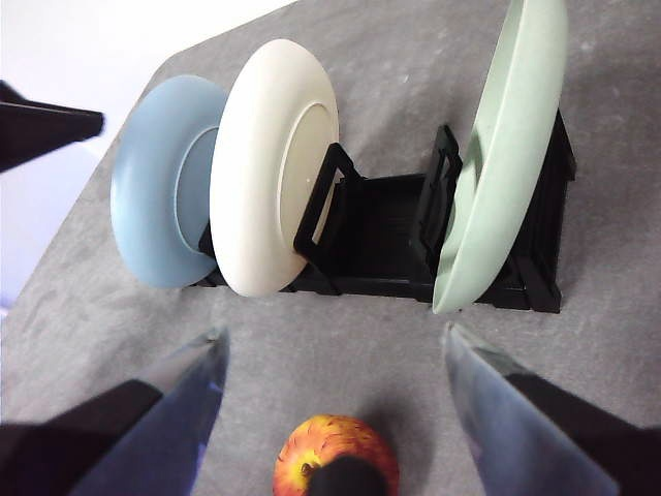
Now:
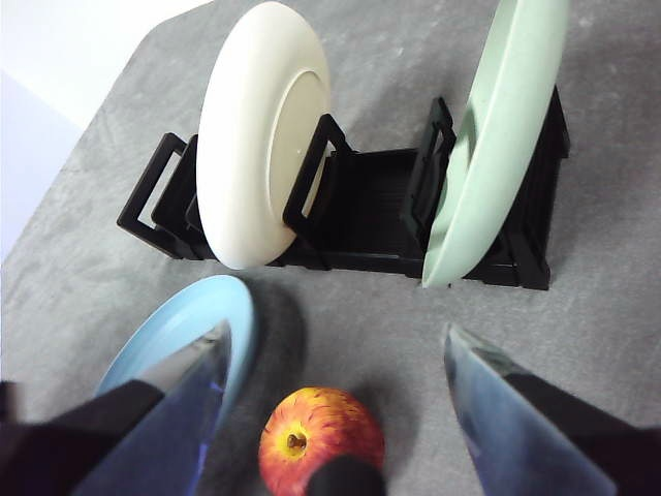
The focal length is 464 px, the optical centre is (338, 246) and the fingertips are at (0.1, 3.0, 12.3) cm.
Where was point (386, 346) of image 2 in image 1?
[398, 371]
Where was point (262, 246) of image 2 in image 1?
[274, 273]
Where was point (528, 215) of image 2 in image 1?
[536, 239]
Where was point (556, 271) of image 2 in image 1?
[566, 294]
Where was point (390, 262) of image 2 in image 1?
[400, 287]
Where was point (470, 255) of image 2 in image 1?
[480, 279]
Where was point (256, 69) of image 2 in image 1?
[266, 105]
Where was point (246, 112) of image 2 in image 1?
[257, 145]
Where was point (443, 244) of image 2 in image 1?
[453, 268]
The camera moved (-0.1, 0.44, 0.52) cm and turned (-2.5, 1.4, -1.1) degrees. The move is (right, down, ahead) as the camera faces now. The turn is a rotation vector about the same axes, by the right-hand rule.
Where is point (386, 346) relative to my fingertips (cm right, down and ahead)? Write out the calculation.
Same point in image 1: (398, 371)
Lens distortion: small
Corrected for the turn = (398, 371) rotated by (2.5, -1.4, 1.1) degrees = (384, 350)
Disparity in y = 350 − 346 = 4 px, too small to triangulate
Depth by eye ≈ 34.4 cm
Right of the camera = (x − centre x) × depth ÷ focal length = (386 − 338) × 34.4 ÷ 464 = 3.6 cm
Down from the camera = (y − centre y) × depth ÷ focal length = (346 − 246) × 34.4 ÷ 464 = 7.4 cm
From the fingertips = (right, down, depth) − fingertips = (3.6, 7.4, 34.4) − (0.1, 3.0, 12.3) = (3.5, 4.4, 22.1) cm
Would the fingertips close on that exact spot? no
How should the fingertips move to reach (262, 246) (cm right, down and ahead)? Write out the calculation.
Same point in image 1: (274, 273)
Lens distortion: small
Corrected for the turn = (274, 273) rotated by (2.5, -1.4, 1.1) degrees = (262, 251)
Disparity in y = 251 − 246 = 5 px, too small to triangulate
Depth by eye ≈ 33.7 cm
Right of the camera = (x − centre x) × depth ÷ focal length = (262 − 338) × 33.7 ÷ 464 = -5.5 cm
Down from the camera = (y − centre y) × depth ÷ focal length = (246 − 246) × 33.7 ÷ 464 = 0.0 cm
From the fingertips = (right, down, depth) − fingertips = (-5.5, 0.0, 33.7) − (0.1, 3.0, 12.3) = (-5.6, -3.0, 21.4) cm
Would the fingertips close on that exact spot? no
